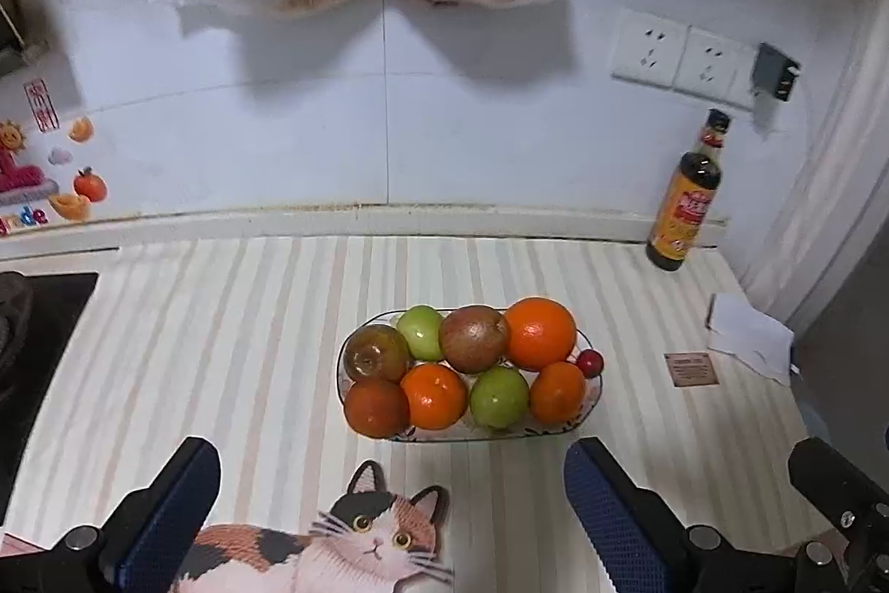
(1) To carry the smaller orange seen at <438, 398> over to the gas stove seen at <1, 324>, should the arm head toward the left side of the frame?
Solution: yes
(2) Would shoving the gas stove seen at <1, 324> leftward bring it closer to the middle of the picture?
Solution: no
